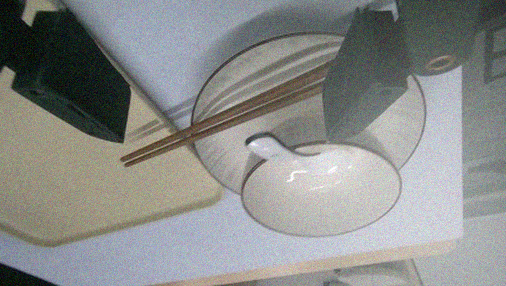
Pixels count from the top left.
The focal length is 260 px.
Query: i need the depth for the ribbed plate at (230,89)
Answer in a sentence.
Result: The camera is 20.6 centimetres from the ribbed plate at (230,89).
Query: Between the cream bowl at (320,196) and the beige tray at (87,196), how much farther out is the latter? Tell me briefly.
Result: Roughly 10.0 centimetres farther from the camera.
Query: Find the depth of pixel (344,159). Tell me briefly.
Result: 21.8 centimetres or so.
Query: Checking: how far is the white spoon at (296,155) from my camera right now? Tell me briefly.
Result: Close to 15.3 centimetres.
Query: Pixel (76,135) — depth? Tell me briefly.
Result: Somewhere near 26.1 centimetres.
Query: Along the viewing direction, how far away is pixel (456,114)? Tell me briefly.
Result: Maybe 21.8 centimetres.
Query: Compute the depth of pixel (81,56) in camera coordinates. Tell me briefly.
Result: Somewhere near 7.5 centimetres.
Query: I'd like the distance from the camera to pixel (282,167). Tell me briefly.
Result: 23.4 centimetres from the camera.
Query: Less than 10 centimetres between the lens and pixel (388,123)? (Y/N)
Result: N.
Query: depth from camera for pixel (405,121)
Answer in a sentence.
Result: It's about 20.1 centimetres away.
